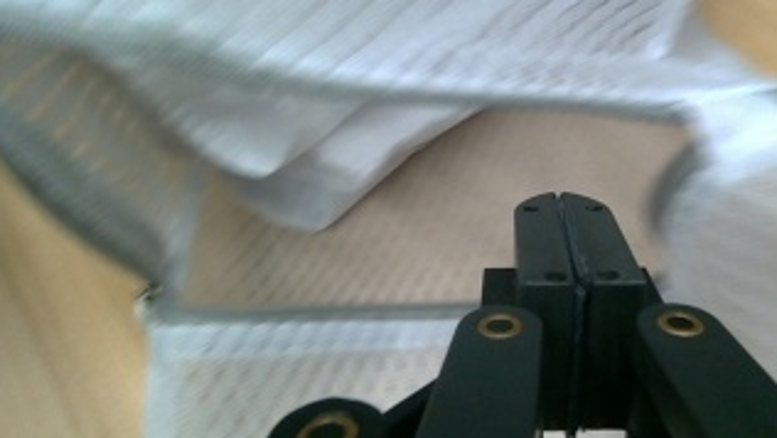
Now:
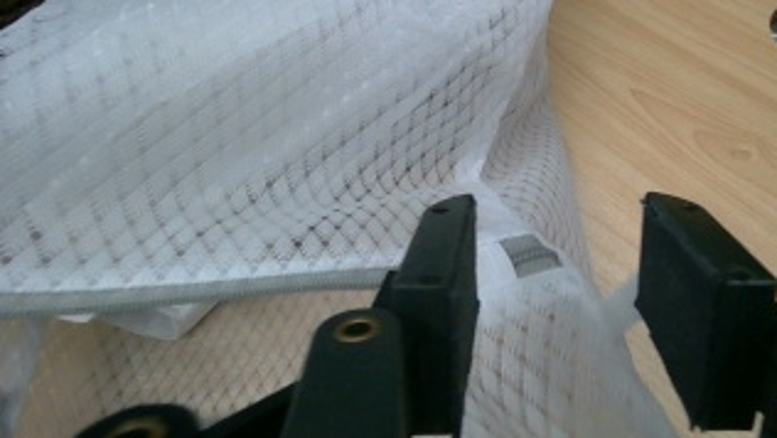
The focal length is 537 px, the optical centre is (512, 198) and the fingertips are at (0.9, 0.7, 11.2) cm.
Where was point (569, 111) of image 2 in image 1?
[717, 27]
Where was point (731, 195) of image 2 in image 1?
out of view
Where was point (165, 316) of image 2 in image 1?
[323, 190]
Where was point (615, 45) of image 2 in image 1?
out of view
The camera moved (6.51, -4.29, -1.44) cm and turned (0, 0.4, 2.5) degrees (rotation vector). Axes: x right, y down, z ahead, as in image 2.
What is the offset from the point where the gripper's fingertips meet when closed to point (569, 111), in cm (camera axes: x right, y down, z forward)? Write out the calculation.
In image 1: (717, 27)
Lens distortion: small
Without the rotation = (717, 27) rotated by (0, -0.4, -2.5) degrees = (705, 19)
Parallax in x = 705 - 569 = 136 px
Pixels from centre = 705 - 512 = 193 px
Depth = (focal length * move right - pixels from centre * move ahead) / parallax = (537 * 6.51 - 193 * (-1.44)) / 136 = (3495.87 - (-277.92)) / 136 = 3773.79 / 136 = 27.7 cm
Right of the camera = (x - centre x) * depth / focal length = (569 - 512) * 27.7 / 537 = 2.9 cm
Down from the camera = (y - centre y) * depth / focal length = (111 - 198) * 27.7 / 537 = -4.5 cm
From the fingertips = (right, down, depth) - fingertips = (2.9, -4.5, 27.7) - (0.9, 0.7, 11.2) = (2.0, -5.2, 16.5) cm
Between the fingers? no
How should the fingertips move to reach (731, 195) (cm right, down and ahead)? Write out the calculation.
In image 1: out of view, so can't triangulate
Estimated depth: about 24.3 cm
Right of the camera = (x - centre x) * depth / focal length = (731 - 512) * 24.3 / 537 = 9.9 cm
Down from the camera = (y - centre y) * depth / focal length = (195 - 198) * 24.3 / 537 = -0.1 cm
From the fingertips = (right, down, depth) - fingertips = (9.9, -0.1, 24.3) - (0.9, 0.7, 11.2) = (9.0, -0.8, 13.1) cm
Between the fingers? no
